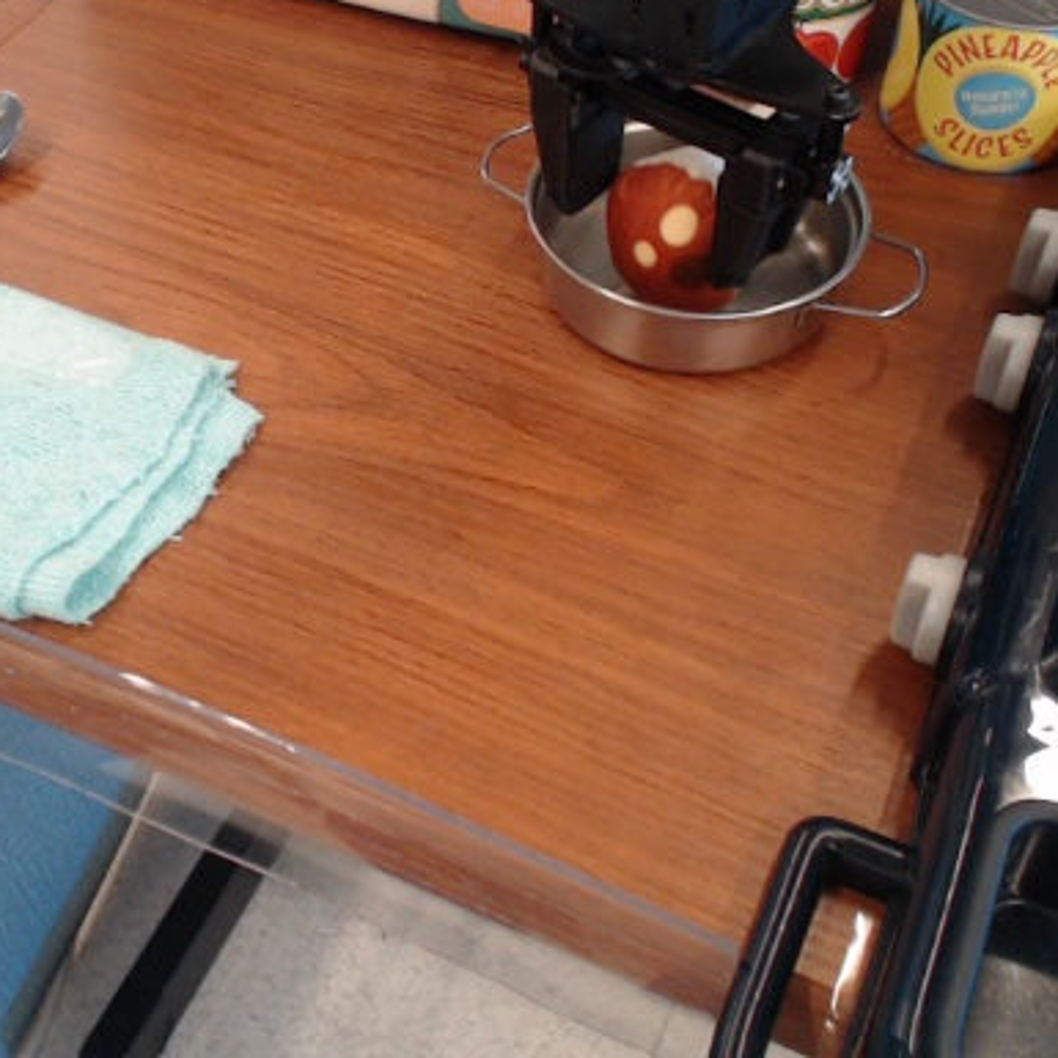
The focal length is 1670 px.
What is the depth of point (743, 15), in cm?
42.7
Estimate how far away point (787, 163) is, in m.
0.43
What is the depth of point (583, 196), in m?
0.49
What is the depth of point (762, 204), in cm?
43.5
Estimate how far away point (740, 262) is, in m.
0.45
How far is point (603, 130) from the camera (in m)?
0.48
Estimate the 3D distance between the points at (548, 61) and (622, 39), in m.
0.03
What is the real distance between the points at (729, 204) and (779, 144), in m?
0.02
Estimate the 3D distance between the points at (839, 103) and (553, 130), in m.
0.09
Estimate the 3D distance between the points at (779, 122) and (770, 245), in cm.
5.1
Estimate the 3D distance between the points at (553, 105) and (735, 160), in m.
0.06
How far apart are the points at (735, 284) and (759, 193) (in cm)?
3.5
